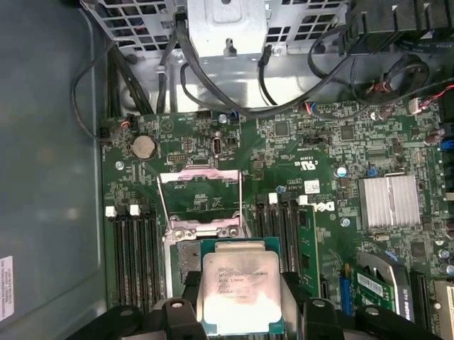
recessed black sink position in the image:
not visible
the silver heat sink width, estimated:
1.9 inches
